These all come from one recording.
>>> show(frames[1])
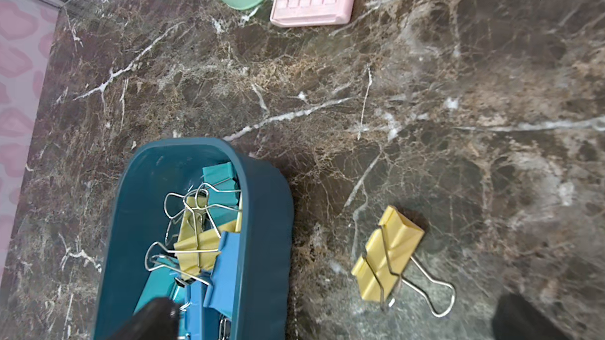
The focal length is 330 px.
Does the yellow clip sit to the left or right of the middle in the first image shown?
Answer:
right
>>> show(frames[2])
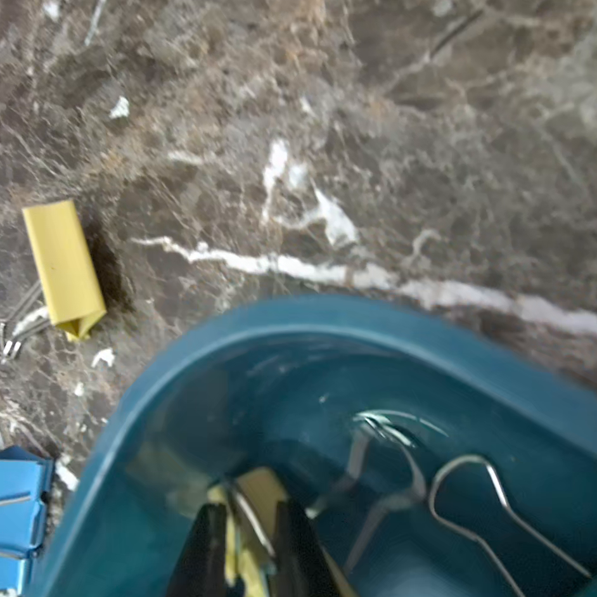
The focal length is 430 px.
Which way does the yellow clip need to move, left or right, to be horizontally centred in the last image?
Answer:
right
